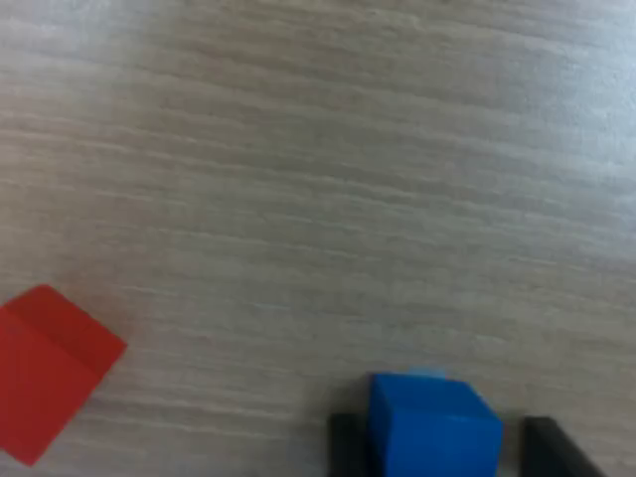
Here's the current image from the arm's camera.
Measured from the camera, the red cube at (49,371) is 126 millimetres away.
Pixel (550,339) sits 160 millimetres from the camera.
Straight-line distance, the red cube at (49,371) to pixel (428,163): 98 millimetres.
The distance between the lens and pixel (440,426) is 134 millimetres.
